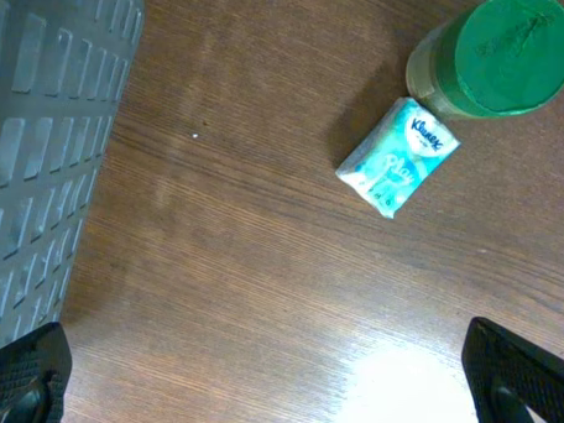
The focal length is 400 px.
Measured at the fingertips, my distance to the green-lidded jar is eight inches.
